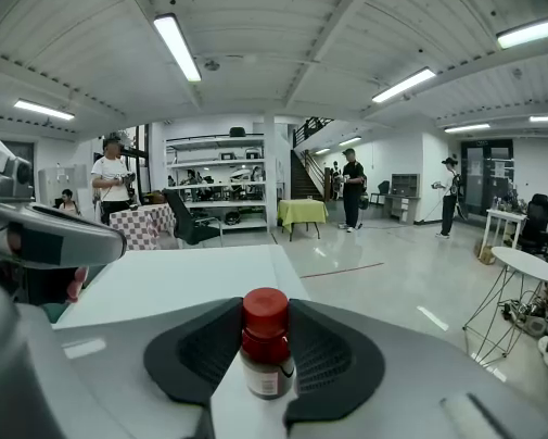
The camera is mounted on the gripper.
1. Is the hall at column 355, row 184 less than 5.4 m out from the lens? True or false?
true
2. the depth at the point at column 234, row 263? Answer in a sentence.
Along the camera's viewing axis, the point at column 234, row 263 is 0.37 m out.
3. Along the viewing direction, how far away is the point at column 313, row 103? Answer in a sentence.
The camera sees the point at column 313, row 103 at a depth of 3.39 m.
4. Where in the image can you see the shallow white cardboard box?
I don't see a shallow white cardboard box.
